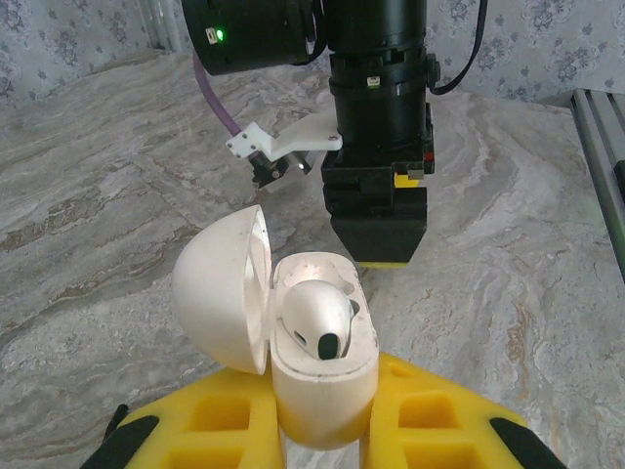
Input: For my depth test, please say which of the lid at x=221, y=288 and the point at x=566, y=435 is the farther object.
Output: I think the point at x=566, y=435.
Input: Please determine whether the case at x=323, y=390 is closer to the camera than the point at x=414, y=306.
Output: yes
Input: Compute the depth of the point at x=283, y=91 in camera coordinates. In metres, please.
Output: Its depth is about 0.551 metres.
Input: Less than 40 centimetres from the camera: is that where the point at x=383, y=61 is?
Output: yes
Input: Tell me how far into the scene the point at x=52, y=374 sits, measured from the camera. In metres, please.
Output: Looks like 0.243 metres.
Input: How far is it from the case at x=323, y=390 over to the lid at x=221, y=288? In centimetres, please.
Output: Approximately 2.4 centimetres.
